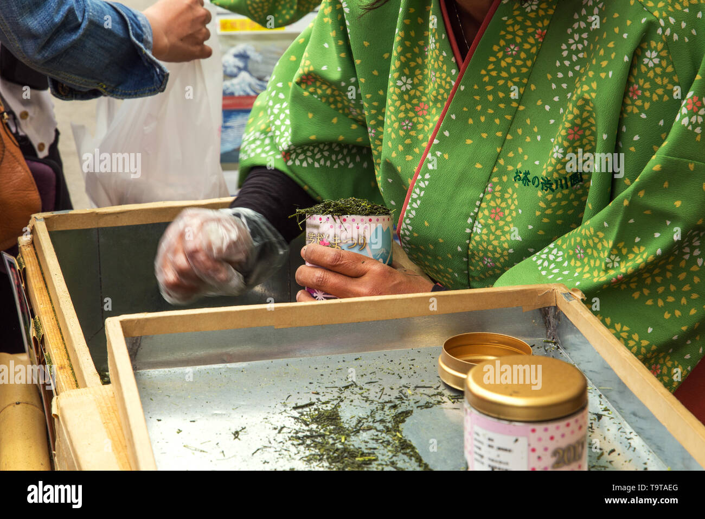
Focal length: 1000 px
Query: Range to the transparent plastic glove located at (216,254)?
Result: Estimated at 0.959m.
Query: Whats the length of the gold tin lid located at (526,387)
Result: I'd put the gold tin lid located at (526,387) at 0.077m.
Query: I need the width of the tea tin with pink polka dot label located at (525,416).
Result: Something like 0.076m.
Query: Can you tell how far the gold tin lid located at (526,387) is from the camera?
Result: Around 0.631m.
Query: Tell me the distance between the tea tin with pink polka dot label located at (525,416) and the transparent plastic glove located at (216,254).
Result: Best guess: 0.426m.
